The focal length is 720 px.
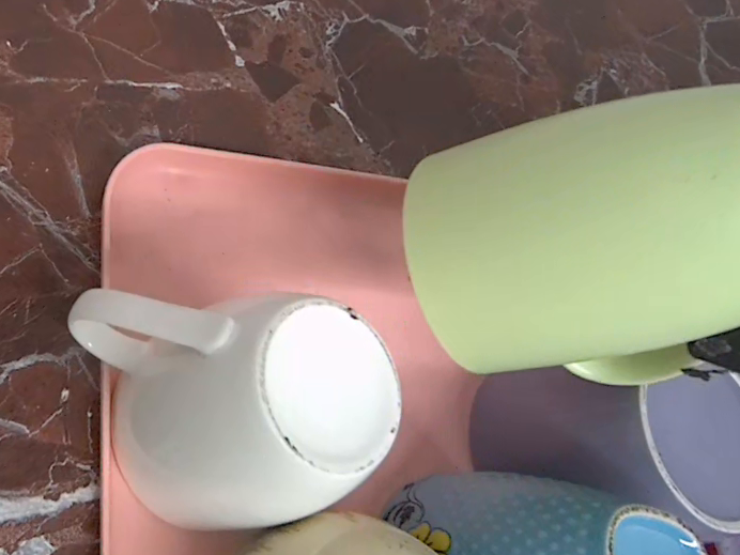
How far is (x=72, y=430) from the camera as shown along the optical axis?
0.920ft

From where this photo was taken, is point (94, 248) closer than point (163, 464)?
No

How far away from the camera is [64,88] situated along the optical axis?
32.0cm

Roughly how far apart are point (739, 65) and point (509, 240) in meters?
0.484

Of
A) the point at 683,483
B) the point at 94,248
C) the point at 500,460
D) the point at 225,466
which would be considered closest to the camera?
the point at 225,466

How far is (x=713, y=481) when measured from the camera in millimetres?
355

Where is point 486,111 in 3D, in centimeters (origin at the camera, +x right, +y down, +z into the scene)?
(6.4, -9.7, 49.0)

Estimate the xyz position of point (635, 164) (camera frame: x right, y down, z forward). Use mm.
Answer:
(76, -34, 261)

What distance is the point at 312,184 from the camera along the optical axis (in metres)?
0.386

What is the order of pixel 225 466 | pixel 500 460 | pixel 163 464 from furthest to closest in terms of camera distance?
pixel 500 460 → pixel 163 464 → pixel 225 466

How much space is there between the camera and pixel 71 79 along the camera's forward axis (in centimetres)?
32.3

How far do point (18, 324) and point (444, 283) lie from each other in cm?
16.9

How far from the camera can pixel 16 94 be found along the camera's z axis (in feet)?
0.998

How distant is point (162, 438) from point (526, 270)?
0.134 meters

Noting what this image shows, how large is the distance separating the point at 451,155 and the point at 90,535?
0.643 feet

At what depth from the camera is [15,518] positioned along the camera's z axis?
258 millimetres

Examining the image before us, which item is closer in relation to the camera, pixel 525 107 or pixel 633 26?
pixel 525 107

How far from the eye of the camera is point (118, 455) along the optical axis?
0.284 metres

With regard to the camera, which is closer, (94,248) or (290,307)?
(290,307)

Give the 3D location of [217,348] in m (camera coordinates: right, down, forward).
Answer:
(-0.049, 0.022, 0.231)

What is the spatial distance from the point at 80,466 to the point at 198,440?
7.8 cm

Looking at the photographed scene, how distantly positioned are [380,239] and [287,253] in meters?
0.059

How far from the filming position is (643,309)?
0.876ft
